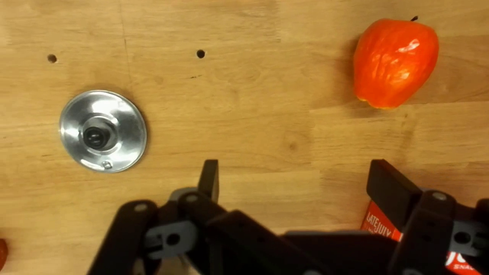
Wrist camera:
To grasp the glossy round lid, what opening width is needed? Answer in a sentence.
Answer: It's about 0.090 m across.
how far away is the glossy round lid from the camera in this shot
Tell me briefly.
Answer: 0.297 m from the camera.
